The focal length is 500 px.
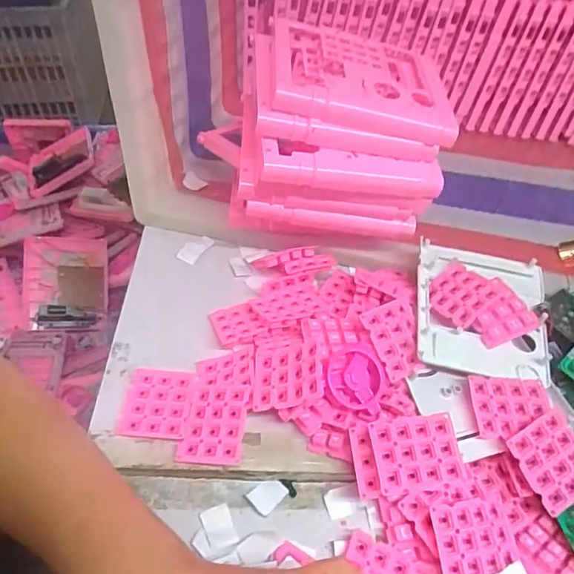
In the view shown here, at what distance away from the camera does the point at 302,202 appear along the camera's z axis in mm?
449

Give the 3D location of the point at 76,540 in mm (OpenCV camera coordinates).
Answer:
(-108, 129, 257)

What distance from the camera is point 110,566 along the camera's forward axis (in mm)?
251

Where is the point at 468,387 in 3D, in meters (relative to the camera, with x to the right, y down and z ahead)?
(0.143, 0.079, 0.396)

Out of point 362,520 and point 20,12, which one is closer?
point 362,520

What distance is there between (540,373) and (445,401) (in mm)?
85

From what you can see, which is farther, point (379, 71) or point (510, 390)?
point (379, 71)

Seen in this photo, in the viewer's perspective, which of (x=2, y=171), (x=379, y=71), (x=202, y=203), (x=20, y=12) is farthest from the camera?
(x=20, y=12)

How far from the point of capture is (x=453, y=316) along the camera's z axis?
0.43 meters

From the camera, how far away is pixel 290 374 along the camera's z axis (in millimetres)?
388

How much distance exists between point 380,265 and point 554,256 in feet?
0.58

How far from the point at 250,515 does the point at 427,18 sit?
23.05 inches

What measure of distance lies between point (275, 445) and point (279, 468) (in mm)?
17

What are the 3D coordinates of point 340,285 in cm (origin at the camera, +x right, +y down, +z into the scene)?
(5.2, -0.1, 49.1)

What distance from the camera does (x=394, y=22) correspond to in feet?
2.04

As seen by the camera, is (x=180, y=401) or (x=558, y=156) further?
(x=558, y=156)

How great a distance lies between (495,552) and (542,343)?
0.18m

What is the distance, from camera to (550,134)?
668 mm

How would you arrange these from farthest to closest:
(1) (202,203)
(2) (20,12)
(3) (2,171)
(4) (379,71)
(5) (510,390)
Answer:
(2) (20,12), (3) (2,171), (1) (202,203), (4) (379,71), (5) (510,390)

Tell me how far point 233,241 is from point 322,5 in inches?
12.92

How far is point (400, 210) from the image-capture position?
461 millimetres

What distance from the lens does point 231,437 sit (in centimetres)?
37.3

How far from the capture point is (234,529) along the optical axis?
1.191ft
